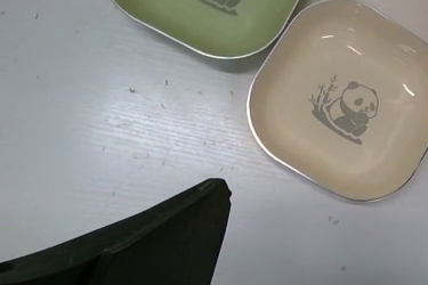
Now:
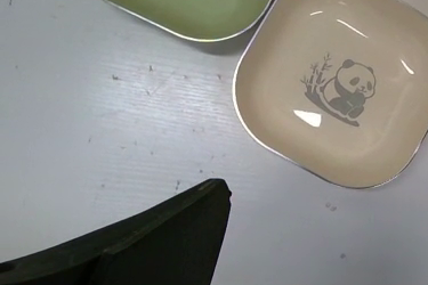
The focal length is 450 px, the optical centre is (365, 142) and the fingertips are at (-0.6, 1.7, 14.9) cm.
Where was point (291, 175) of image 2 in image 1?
[295, 187]
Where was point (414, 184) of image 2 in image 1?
[414, 200]
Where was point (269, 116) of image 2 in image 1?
[279, 131]
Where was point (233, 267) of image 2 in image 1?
[235, 278]
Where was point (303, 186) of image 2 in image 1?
[306, 198]
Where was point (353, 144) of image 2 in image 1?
[356, 160]
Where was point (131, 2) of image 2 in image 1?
[153, 20]
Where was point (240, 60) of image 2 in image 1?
[254, 78]
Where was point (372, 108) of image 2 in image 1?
[374, 128]
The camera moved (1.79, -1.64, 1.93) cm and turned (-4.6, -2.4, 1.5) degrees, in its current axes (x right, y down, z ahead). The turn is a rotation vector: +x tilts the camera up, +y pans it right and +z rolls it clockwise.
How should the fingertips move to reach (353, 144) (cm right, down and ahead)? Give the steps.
Match in image 1: (356, 160)
Lens distortion: small
Corrected for the turn = (356, 160) rotated by (4.6, 2.4, -1.5) degrees = (375, 124)
Shift in x = 375 − 353 = 22 px
Pixels from centre = 375 − 365 = 10 px
Depth = (focal length × move right − pixels from centre × move ahead) / shift = (450 × 1.79 − 10 × 1.93) / 22 = (805.5 − 19.3) / 22 = 786.2 / 22 = 35.7 cm
Right of the camera = (x − centre x) × depth / focal length = (353 − 365) × 35.7 / 450 = -1.0 cm
Down from the camera = (y − centre y) × depth / focal length = (144 − 142) × 35.7 / 450 = 0.2 cm
From the fingertips = (right, down, depth) − fingertips = (-1.0, 0.2, 35.7) − (-0.6, 1.7, 14.9) = (-0.4, -1.5, 20.8) cm
Would closing now pinch that exact spot? no
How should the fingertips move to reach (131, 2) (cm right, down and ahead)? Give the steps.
Match in image 1: (153, 20)
Lens distortion: small
Corrected for the turn = (153, 20) rotated by (4.6, 2.4, -1.5) degrees = (167, -12)
Shift in x = 167 − 131 = 36 px
Pixels from centre = 167 − 365 = -198 px
Depth = (focal length × move right − pixels from centre × move ahead) / shift = (450 × 1.79 − (-198) × 1.93) / 36 = (805.5 − (-382.14)) / 36 = 1187.64 / 36 = 33.0 cm
Right of the camera ≈ -17.3 cm
Down from the camera ≈ -10.4 cm
From the fingertips = (right, down, depth) − fingertips = (-17.3, -10.4, 33.0) − (-0.6, 1.7, 14.9) = (-16.7, -12.1, 18.1) cm
Would closing now pinch that exact spot? no
